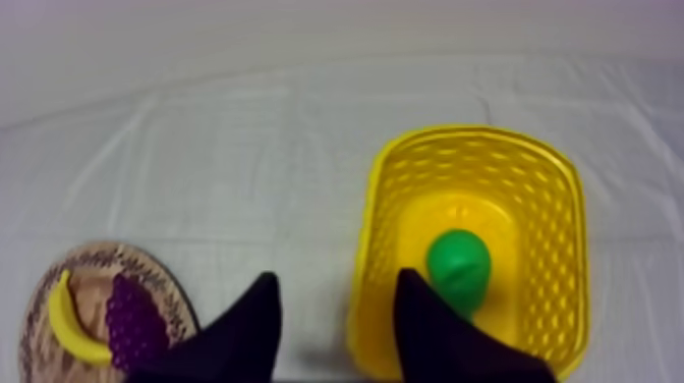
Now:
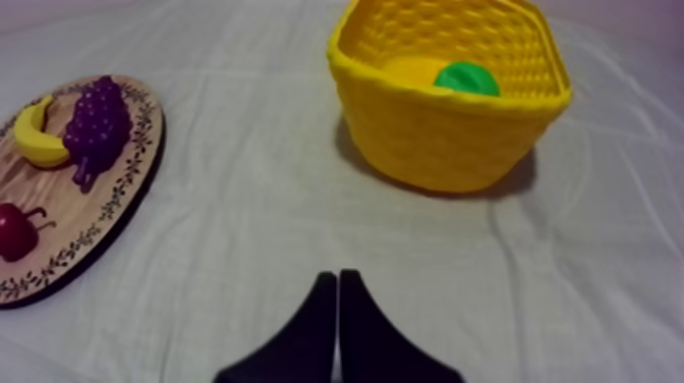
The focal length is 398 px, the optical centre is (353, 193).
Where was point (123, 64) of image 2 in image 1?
[122, 215]
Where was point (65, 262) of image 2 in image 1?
out of view
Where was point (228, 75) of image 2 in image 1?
[237, 239]
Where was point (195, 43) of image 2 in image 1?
[189, 179]
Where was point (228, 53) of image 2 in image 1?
[228, 198]
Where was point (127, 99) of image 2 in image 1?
[147, 284]
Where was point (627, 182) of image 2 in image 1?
[638, 318]
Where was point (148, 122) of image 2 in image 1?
[180, 322]
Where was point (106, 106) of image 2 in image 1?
[136, 327]
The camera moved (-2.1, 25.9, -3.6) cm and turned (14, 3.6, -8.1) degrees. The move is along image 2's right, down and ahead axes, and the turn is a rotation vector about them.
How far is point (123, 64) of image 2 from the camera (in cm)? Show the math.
Match in image 1: (122, 215)
Lens distortion: too large to triangulate
Depth by eye ≈ 44.3 cm
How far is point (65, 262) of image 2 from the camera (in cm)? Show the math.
Match in image 1: out of view, so can't triangulate
Depth by eye ≈ 25.3 cm
